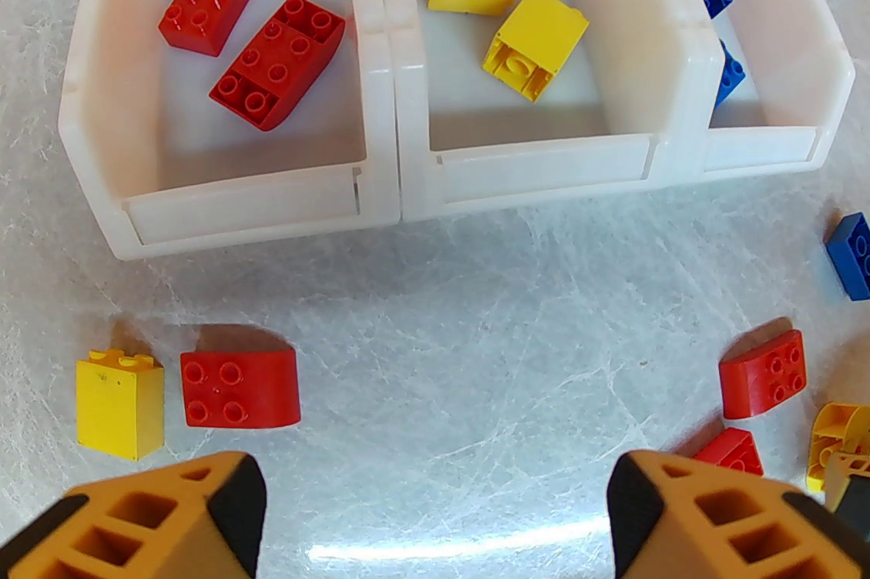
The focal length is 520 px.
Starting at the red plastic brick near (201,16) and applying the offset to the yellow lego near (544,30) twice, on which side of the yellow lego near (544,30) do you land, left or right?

right

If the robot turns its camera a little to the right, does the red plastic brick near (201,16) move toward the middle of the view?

no

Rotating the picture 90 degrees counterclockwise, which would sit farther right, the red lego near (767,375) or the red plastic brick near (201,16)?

the red lego

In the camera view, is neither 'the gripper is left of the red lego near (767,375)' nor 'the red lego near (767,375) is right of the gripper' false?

yes

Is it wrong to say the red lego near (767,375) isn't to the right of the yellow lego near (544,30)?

yes

